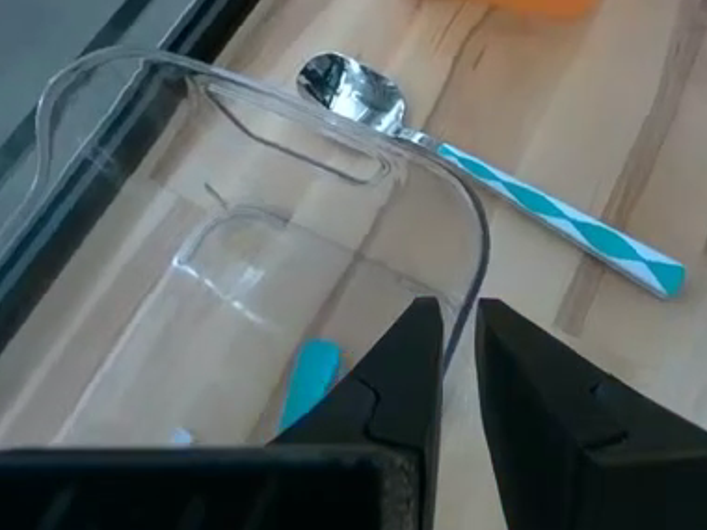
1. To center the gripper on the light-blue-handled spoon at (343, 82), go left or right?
left
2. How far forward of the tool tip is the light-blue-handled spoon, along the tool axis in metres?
about 0.202 meters
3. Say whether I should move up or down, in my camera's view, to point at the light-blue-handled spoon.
up
